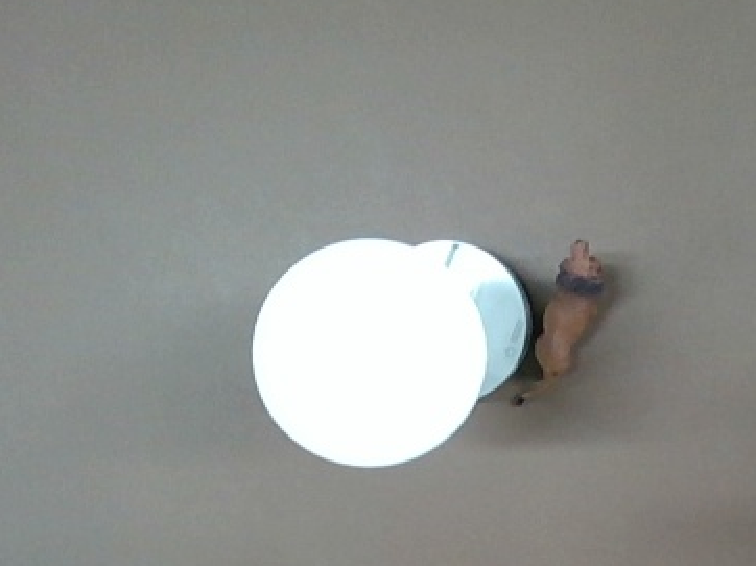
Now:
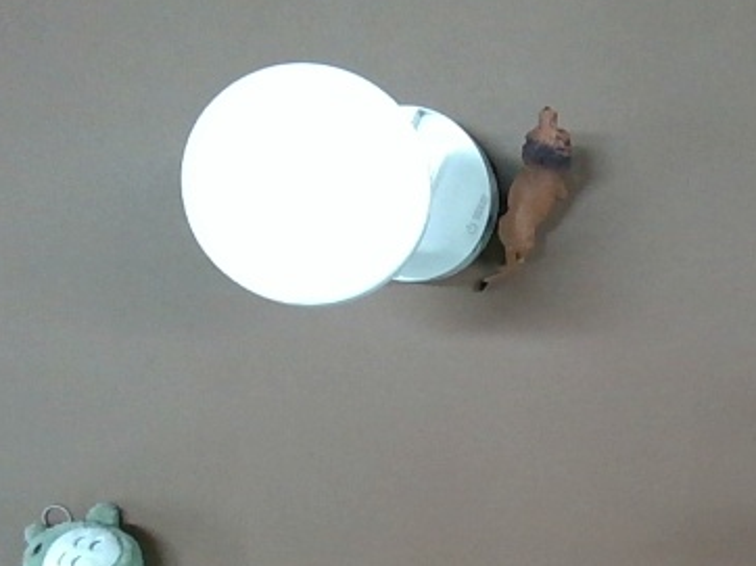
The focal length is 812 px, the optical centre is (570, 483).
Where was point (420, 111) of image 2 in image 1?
[454, 245]
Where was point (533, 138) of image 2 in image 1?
[567, 269]
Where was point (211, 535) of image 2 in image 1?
out of view
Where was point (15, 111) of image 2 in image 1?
[69, 263]
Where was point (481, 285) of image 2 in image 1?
[518, 400]
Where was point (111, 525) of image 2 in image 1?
out of view
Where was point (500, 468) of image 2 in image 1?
out of view
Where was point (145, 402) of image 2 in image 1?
[197, 527]
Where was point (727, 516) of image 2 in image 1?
out of view
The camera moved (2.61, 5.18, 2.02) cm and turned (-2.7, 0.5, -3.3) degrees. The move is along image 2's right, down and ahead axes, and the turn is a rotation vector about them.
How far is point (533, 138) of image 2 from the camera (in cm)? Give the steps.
Match in image 1: (567, 269)
Lens distortion: small
Corrected for the turn = (567, 269) rotated by (2.7, -0.5, 3.3) degrees = (573, 228)
Parallax in y = 228 - 138 = 90 px
Pixels from centre = 228 - 483 = -255 px
Depth = (focal length * move down - pixels from centre * move ahead) / parallax = (812 * 5.18 - (-255) * 2.02) / 90 = (4206.16 - (-515.1)) / 90 = 4721.26 / 90 = 52.5 cm
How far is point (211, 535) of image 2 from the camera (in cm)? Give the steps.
Match in image 1: out of view, so can't triangulate
Depth ≈ 67.0 cm
